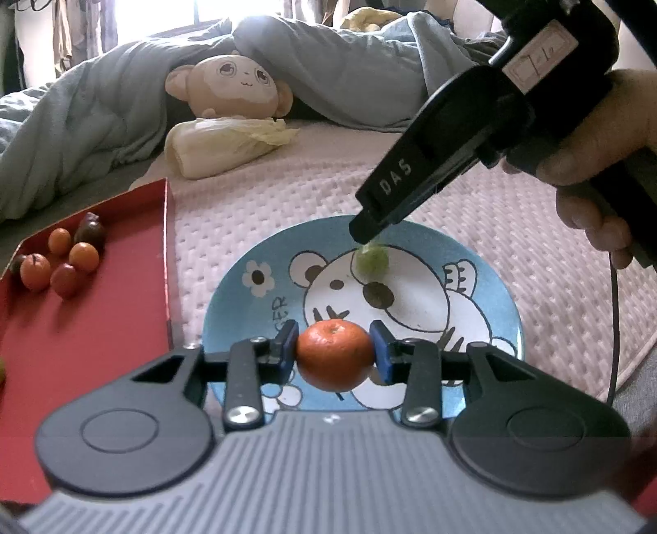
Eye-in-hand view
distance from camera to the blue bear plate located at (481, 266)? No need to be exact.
21 cm.
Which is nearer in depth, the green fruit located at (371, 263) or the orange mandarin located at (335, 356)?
The orange mandarin.
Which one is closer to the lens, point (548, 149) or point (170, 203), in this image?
Point (548, 149).
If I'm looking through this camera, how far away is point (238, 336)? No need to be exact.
19 cm.
